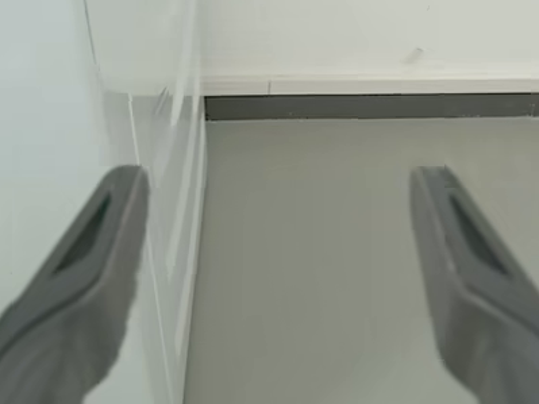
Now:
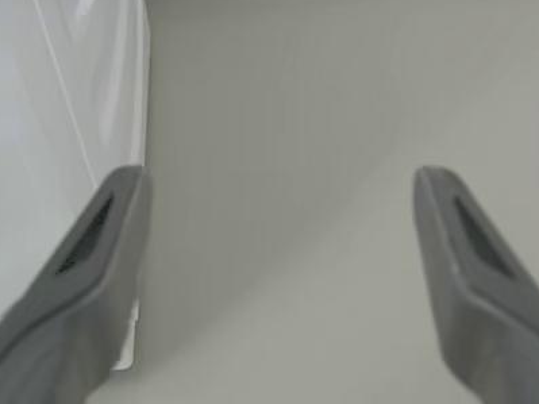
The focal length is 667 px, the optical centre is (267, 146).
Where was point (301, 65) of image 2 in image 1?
[349, 203]
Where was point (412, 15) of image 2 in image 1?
[457, 163]
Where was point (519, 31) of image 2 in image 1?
out of view
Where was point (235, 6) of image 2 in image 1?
[290, 140]
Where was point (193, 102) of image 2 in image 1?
[245, 229]
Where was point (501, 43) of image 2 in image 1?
out of view
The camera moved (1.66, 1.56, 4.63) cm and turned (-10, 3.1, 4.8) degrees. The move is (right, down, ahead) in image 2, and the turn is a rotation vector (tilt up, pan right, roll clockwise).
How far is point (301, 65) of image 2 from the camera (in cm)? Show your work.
In image 1: (349, 203)
Lens distortion: small
Without the rotation = (349, 203) rotated by (10, -3.1, -4.8) degrees = (312, 81)
Parallax in y = 81 - 65 = 16 px
Pixels from centre = 81 - 146 = -65 px
Depth = (focal length * move down - pixels from centre * move ahead) / parallax = (667 * 1.56 - (-65) * 4.63) / 16 = (1040.52 - (-300.95)) / 16 = 1341.47 / 16 = 83.8 cm
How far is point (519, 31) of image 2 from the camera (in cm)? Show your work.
In image 1: out of view, so can't triangulate
Depth ~ 85.7 cm
